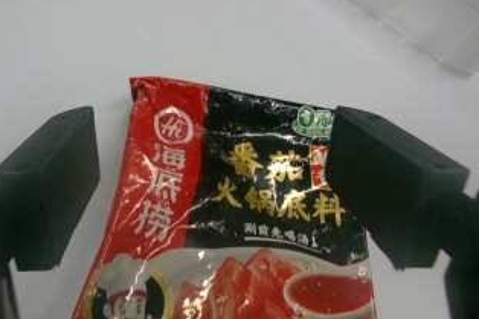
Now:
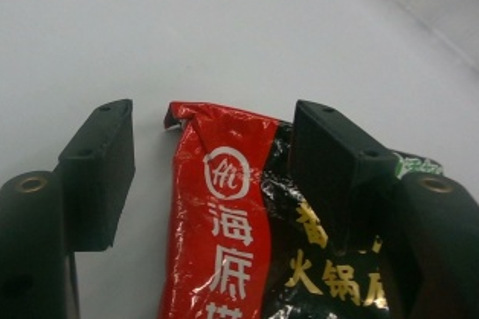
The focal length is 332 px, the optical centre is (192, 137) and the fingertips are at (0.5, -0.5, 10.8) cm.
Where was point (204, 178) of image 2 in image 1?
[154, 129]
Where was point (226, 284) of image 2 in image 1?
[160, 191]
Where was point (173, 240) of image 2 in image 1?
[124, 163]
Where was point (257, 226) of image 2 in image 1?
[190, 159]
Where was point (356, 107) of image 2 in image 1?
[299, 80]
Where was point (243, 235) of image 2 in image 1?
[177, 163]
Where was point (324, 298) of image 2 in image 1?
[243, 210]
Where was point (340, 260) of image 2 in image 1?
[262, 186]
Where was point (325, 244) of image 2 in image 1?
[252, 176]
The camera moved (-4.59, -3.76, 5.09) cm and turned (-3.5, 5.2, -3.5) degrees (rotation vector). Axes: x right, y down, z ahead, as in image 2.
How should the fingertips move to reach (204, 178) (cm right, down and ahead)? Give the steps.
Same point in image 1: (154, 129)
Lens distortion: small
Corrected for the turn = (154, 129) rotated by (3.5, -5.2, 3.5) degrees = (124, 105)
Parallax in x = 124 - 204 = -80 px
Pixels from centre = 124 - 192 = -68 px
Depth = (focal length * move right - pixels from centre * move ahead) / parallax = (332 * (-4.59) - (-68) * 5.09) / (-80) = (-1523.88 - (-346.12)) / (-80) = -1177.76 / (-80) = 14.7 cm
Right of the camera = (x - centre x) * depth / focal length = (204 - 192) * 14.7 / 332 = 0.5 cm
Down from the camera = (y - centre y) * depth / focal length = (178 - 137) * 14.7 / 332 = 1.8 cm
From the fingertips = (right, down, depth) - fingertips = (0.5, 1.8, 14.7) - (0.5, -0.5, 10.8) = (0.0, 2.3, 3.9) cm
Between the fingers? no
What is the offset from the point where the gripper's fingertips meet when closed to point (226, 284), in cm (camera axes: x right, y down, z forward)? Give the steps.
Same point in image 1: (160, 191)
Lens distortion: small
Corrected for the turn = (160, 191) rotated by (3.5, -5.2, 3.5) degrees = (127, 168)
Parallax in y = 168 - 284 = -116 px
Pixels from centre = 168 - 137 = 31 px
Depth = (focal length * move down - pixels from centre * move ahead) / parallax = (332 * (-3.76) - 31 * 5.09) / (-116) = (-1248.32 - 157.79) / (-116) = -1406.11 / (-116) = 12.1 cm
Right of the camera = (x - centre x) * depth / focal length = (226 - 192) * 12.1 / 332 = 1.2 cm
Down from the camera = (y - centre y) * depth / focal length = (284 - 137) * 12.1 / 332 = 5.4 cm
From the fingertips = (right, down, depth) - fingertips = (1.2, 5.4, 12.1) - (0.5, -0.5, 10.8) = (0.7, 5.9, 1.3) cm
Between the fingers? no
